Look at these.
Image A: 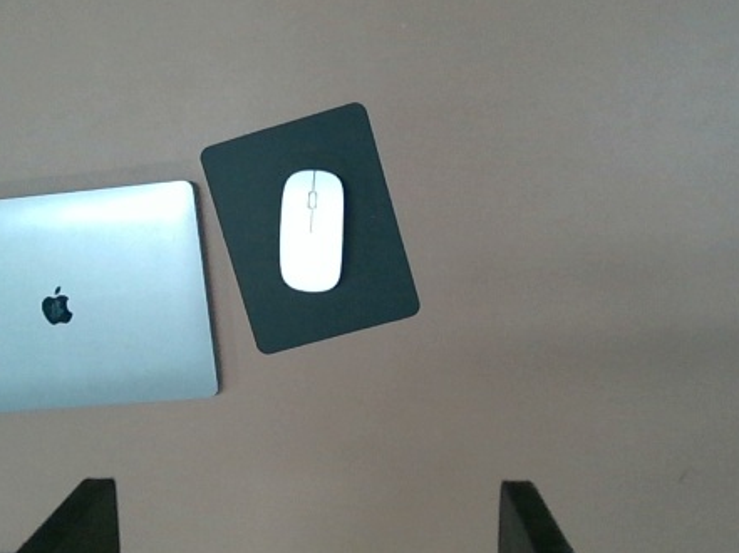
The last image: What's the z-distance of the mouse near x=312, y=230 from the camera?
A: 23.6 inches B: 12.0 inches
A

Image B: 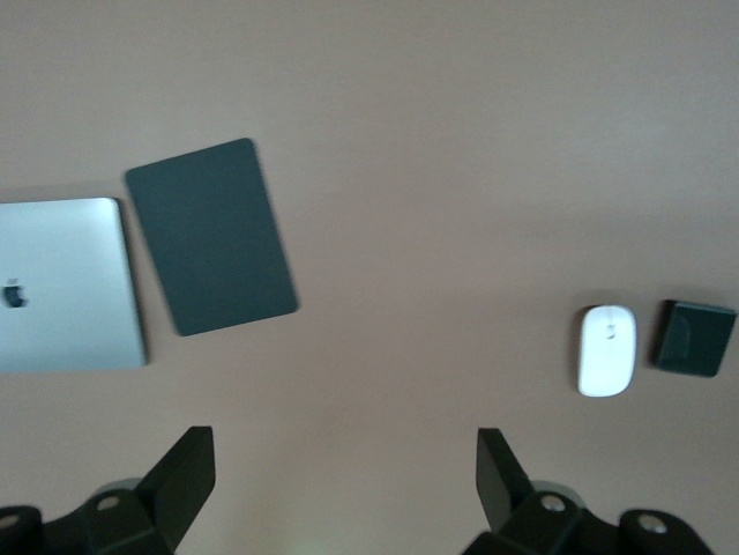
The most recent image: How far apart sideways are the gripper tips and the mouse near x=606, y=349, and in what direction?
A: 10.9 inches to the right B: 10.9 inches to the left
A

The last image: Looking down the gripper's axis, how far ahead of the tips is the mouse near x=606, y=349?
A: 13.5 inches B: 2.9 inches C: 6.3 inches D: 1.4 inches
A

